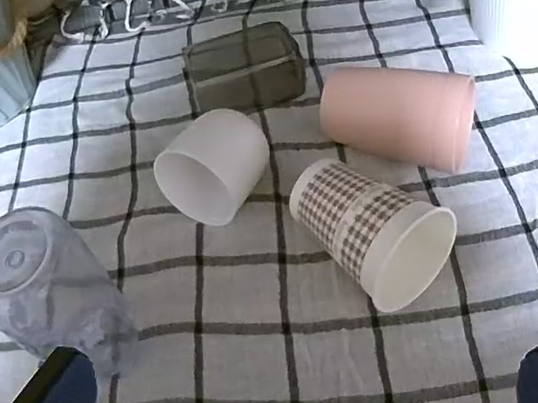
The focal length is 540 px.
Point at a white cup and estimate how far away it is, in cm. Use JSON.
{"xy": [211, 165], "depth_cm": 34.4}
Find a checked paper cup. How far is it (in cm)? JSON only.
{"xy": [373, 233], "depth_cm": 30.0}
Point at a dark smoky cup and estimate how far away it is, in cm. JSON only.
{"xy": [244, 77], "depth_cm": 42.4}
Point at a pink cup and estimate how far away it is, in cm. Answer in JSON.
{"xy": [399, 116], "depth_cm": 36.5}
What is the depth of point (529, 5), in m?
0.409
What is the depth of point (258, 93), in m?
0.442
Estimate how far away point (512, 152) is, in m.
0.401
